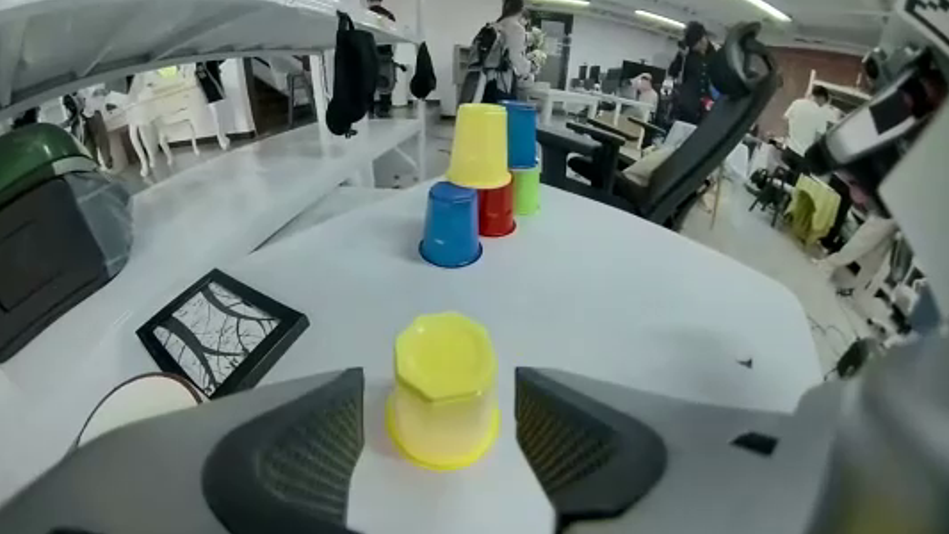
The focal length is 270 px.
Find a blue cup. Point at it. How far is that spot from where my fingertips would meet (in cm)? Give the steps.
Where the fingertips would meet: pixel (457, 359), depth ≈ 11.0 cm
Blue cup: pixel (451, 226), depth ≈ 26.7 cm
Ahead = object depth - fingertip depth = 26.7 - 11.0 = 15.7 cm
Right of the fingertips ≈ 0.4 cm
Down from the fingertips ≈ -6.3 cm
Total distance = sqrt(ahead^2 + right^2 + down^2) = sqrt(15.7^2 + 0.4^2 + (-6.3)^2) = 16.9 cm
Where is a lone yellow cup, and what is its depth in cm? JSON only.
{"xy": [447, 392], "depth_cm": 10.1}
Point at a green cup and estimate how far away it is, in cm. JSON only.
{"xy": [527, 193], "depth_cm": 36.9}
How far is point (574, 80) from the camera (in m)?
4.559
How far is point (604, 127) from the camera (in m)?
1.027
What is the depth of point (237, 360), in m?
0.170
